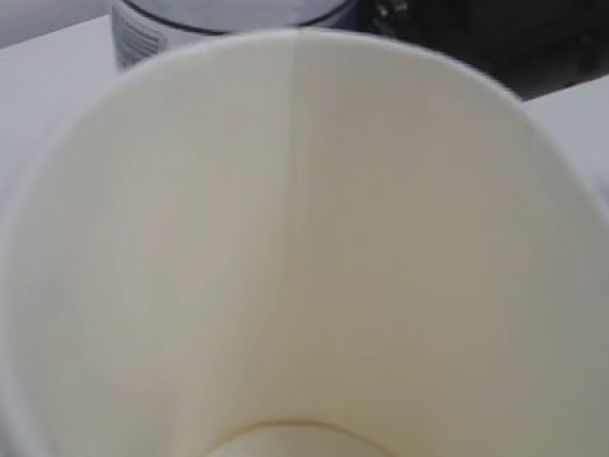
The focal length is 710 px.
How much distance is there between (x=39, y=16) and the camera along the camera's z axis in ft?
1.69

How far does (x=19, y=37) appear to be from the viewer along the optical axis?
50.4 cm

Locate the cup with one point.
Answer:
(327, 310)

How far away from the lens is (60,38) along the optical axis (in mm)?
512

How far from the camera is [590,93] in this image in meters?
0.55

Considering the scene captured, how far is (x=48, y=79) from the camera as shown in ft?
1.48

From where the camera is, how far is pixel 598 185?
0.41m
